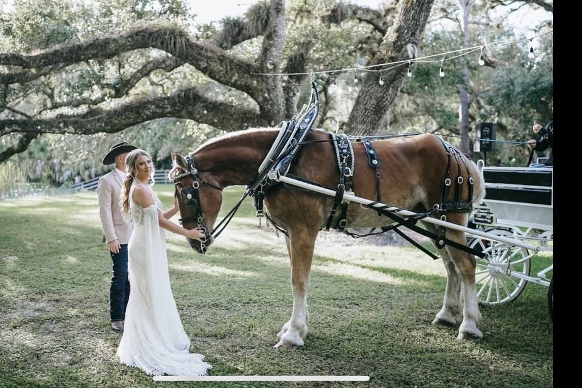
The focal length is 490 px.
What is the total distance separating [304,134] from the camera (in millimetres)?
4473

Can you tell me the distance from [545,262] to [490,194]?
394 cm

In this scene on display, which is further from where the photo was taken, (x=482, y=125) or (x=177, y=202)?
(x=482, y=125)

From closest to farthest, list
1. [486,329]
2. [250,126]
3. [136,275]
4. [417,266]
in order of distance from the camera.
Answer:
[136,275], [486,329], [417,266], [250,126]

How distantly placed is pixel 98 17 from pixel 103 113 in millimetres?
2391

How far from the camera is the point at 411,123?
64.0 ft

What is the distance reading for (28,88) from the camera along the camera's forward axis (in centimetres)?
1112

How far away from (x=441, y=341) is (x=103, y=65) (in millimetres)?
9734

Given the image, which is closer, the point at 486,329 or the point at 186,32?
the point at 486,329

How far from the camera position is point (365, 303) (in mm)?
5863

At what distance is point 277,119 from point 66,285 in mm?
5072

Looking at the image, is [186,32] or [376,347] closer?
[376,347]

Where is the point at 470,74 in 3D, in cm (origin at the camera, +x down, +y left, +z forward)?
(-443, -663, 1827)

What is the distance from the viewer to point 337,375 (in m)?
3.86

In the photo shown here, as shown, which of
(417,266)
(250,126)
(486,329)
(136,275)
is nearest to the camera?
(136,275)

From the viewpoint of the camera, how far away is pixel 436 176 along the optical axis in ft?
15.9

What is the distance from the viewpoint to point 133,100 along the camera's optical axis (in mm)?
10586

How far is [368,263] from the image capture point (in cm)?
833

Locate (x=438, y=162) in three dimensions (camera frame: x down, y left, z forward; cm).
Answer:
(-31, -144, 484)

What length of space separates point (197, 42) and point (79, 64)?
394cm

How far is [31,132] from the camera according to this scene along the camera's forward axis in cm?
1099

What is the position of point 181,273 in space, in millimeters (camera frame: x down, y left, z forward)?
(1217, 1671, 7531)

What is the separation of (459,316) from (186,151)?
19.5 metres
